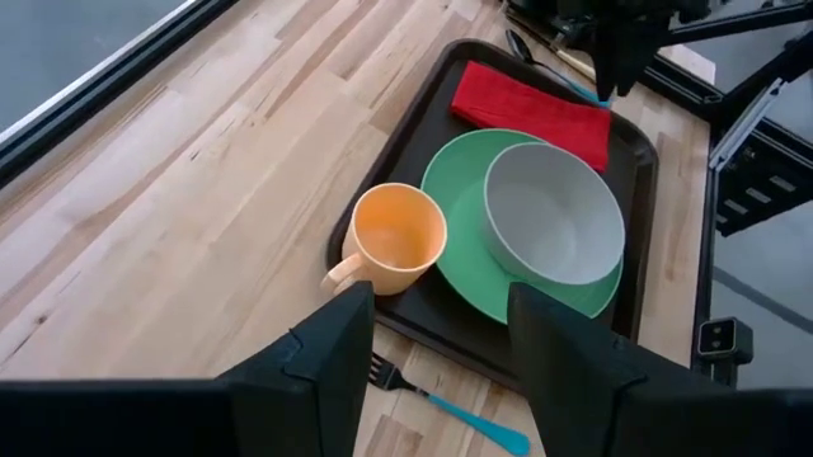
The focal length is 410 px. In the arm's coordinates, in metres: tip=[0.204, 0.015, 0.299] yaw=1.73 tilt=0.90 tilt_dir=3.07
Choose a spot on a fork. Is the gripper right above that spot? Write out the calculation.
Fork: pixel (385, 378)
Going straight down, the gripper lands at: (328, 417)
Error right in the image: about 0.050 m
Error up in the image: about 0.035 m
Image right, in the arm's axes = (cos(yaw), sin(yaw)) = (cos(1.73), sin(1.73)) = (-0.159, 0.987)
Image up, in the arm's axes = (-sin(yaw), cos(yaw)) = (-0.987, -0.159)
Move = error right * image right + error up * image up = 0.050 * (-0.159, 0.987) + 0.035 * (-0.987, -0.159) = (-0.042, 0.044) m
Target = tip + move = (0.204, 0.015) + (-0.042, 0.044) = (0.162, 0.059) m
Distance to move = sqrt((-0.042)^2 + 0.044^2) = 0.061 m
Lined up (within 0.02 m)? 0.061 >= 0.02, so no
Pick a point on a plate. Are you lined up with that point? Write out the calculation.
Plate: pixel (475, 274)
Going straight down, the gripper lands at: (328, 417)
Error right in the image: about 0.148 m
Error up in the image: about 0.149 m
Image right, in the arm's axes = (cos(yaw), sin(yaw)) = (cos(1.73), sin(1.73)) = (-0.159, 0.987)
Image up, in the arm's axes = (-sin(yaw), cos(yaw)) = (-0.987, -0.159)
Move = error right * image right + error up * image up = 0.148 * (-0.159, 0.987) + 0.149 * (-0.987, -0.159) = (-0.171, 0.122) m
Target = tip + move = (0.204, 0.015) + (-0.171, 0.122) = (0.033, 0.137) m
Distance to move = sqrt((-0.171)^2 + 0.122^2) = 0.210 m
Lined up (within 0.02 m)? 0.210 >= 0.02, so no
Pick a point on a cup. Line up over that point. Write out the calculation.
Cup: pixel (394, 245)
Going straight down, the gripper lands at: (328, 417)
Error right in the image: about 0.051 m
Error up in the image: about 0.168 m
Image right, in the arm's axes = (cos(yaw), sin(yaw)) = (cos(1.73), sin(1.73)) = (-0.159, 0.987)
Image up, in the arm's axes = (-sin(yaw), cos(yaw)) = (-0.987, -0.159)
Move = error right * image right + error up * image up = 0.051 * (-0.159, 0.987) + 0.168 * (-0.987, -0.159) = (-0.174, 0.024) m
Target = tip + move = (0.204, 0.015) + (-0.174, 0.024) = (0.030, 0.039) m
Distance to move = sqrt((-0.174)^2 + 0.024^2) = 0.176 m
Lined up already (within 0.02 m)? 0.176 >= 0.02, so no
